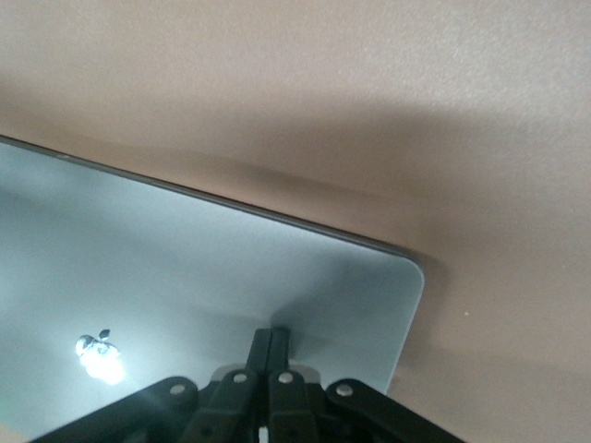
Estimate how far from the lens the spot at pixel (x=306, y=56) is.
Answer: 136 mm.
How much is the distance from the spot at pixel (x=325, y=307) to the spot at pixel (x=108, y=105)?
Answer: 137 mm.
Work out how far the spot at pixel (x=2, y=130) is from the spot at pixel (x=490, y=194).
Answer: 241 mm.
What distance is the spot at pixel (x=186, y=241) from the camera at?
Answer: 163 mm.
Which one is farther, camera-wise: the spot at pixel (x=490, y=194) or the spot at pixel (x=325, y=307)?
Answer: The spot at pixel (x=325, y=307).
What's the depth of the spot at pixel (x=2, y=130) in this frame?
Answer: 190 mm.
Along the viewing direction, how far away is the spot at pixel (x=108, y=105)?
Answer: 166 mm.
